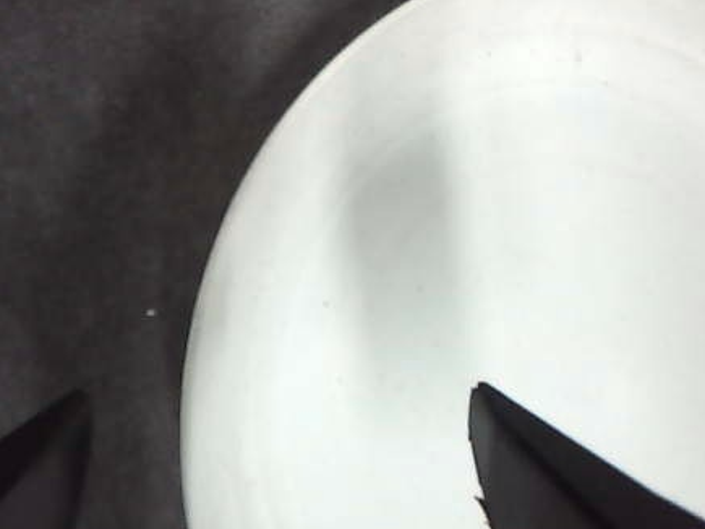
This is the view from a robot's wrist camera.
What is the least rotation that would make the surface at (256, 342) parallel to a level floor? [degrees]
34
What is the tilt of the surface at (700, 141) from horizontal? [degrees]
8
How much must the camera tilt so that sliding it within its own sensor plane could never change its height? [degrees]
18
